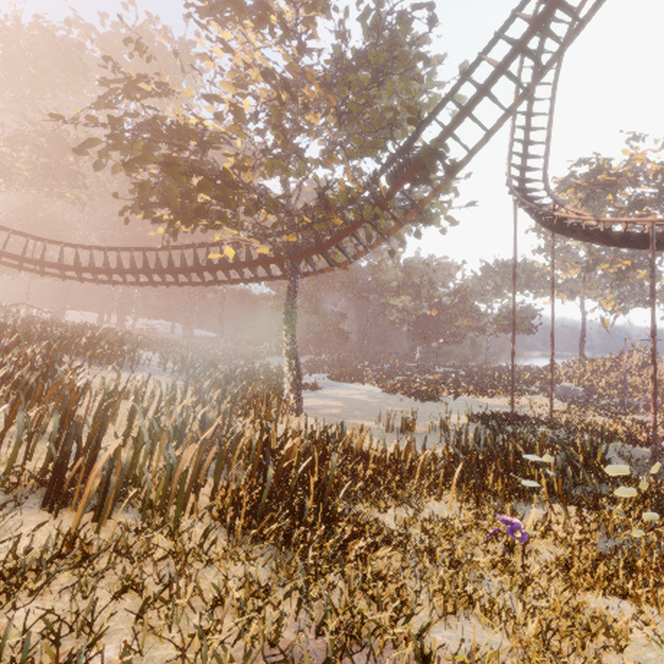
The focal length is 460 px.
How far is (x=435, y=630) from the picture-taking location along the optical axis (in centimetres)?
554

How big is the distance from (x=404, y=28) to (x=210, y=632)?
20252 mm

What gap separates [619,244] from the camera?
17503 millimetres

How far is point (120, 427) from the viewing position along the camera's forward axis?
458 inches

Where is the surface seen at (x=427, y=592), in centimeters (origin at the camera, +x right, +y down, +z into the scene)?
(124, 322, 610)

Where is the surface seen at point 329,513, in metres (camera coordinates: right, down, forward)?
(0.01, 2.94, 8.02)

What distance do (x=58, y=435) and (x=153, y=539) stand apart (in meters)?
2.52

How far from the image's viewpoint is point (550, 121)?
2489 centimetres

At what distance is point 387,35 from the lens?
19.4 metres

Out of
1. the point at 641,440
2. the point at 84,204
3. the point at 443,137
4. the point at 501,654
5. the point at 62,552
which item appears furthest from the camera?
the point at 84,204

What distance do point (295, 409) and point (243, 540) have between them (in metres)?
14.4

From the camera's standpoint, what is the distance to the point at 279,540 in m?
6.42

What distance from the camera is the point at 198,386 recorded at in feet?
52.1

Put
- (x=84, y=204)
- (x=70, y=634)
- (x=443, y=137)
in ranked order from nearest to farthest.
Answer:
(x=70, y=634), (x=443, y=137), (x=84, y=204)

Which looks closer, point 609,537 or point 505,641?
point 505,641

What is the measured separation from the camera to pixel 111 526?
6.40 metres

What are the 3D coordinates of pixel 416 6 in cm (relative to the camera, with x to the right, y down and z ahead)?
(342, -1313, 1710)

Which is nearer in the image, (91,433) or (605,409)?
(91,433)

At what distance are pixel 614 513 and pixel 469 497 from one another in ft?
11.8

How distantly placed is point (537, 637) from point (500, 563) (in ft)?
10.5

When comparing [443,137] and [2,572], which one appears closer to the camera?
[2,572]

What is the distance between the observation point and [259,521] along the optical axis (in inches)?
282

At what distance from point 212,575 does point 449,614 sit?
276cm
